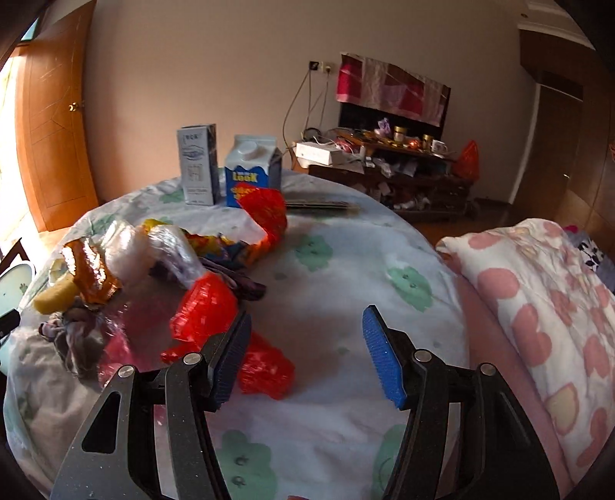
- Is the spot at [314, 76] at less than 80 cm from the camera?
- No
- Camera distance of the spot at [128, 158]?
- 133.2 cm
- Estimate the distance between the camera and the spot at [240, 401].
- 13.5 cm
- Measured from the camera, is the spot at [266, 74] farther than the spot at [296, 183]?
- Yes
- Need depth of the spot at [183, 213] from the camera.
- 33.8 cm
